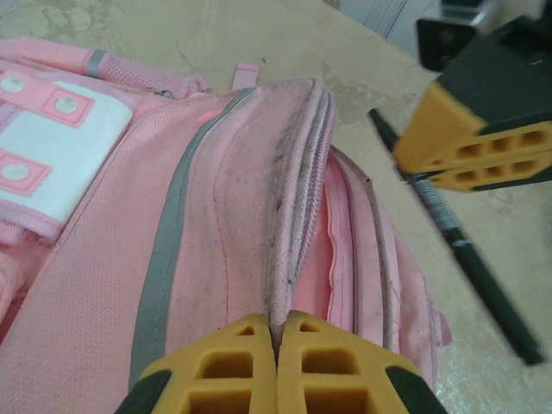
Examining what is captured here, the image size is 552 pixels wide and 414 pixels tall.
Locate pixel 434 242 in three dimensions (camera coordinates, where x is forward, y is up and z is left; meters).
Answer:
(0.348, -0.040, -0.168)

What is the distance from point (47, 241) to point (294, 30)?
443 mm

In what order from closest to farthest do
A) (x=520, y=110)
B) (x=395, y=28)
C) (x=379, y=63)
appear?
(x=520, y=110) → (x=379, y=63) → (x=395, y=28)

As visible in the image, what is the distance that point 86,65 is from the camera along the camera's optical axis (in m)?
0.288

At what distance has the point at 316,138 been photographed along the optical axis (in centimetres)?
12.0

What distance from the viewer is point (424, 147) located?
154 millimetres

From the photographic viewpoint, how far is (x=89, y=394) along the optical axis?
5.49 inches

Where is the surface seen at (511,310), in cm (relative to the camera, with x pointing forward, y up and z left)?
(12.0, -3.8, -8.6)

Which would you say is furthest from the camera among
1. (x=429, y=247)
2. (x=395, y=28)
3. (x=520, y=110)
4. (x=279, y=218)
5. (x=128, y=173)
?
(x=395, y=28)

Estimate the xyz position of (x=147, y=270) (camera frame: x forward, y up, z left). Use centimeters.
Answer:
(17.5, -3.4, 6.5)

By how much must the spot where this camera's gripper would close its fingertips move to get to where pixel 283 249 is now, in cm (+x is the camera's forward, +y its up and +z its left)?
(0.0, 2.2, -0.2)

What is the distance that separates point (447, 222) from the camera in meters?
0.143

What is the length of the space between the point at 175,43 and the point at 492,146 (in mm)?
381

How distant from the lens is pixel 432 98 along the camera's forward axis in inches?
5.93

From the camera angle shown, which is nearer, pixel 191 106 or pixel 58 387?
pixel 58 387

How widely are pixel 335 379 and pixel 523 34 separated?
0.569 feet

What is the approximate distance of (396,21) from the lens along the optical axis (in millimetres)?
586

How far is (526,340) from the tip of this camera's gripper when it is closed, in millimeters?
90

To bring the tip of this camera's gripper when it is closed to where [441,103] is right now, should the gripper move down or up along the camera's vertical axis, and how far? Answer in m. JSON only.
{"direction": "up", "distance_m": 0.079}

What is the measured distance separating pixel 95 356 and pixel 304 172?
12.4 centimetres

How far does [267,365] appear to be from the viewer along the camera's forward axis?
65mm

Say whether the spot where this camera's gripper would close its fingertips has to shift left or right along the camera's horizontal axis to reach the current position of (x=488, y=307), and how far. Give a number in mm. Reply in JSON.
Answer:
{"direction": "right", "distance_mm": 80}

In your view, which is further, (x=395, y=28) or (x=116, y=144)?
(x=395, y=28)

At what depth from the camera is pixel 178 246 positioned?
180 mm

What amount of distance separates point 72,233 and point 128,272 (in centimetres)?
4.0

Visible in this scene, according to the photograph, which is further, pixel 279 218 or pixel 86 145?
pixel 86 145
